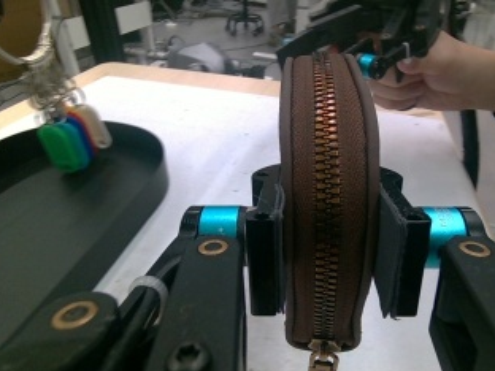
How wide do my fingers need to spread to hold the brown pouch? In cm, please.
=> 2.4
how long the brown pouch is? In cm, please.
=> 9.3
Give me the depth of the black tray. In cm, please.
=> 26.5
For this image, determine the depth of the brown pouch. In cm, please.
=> 9.0
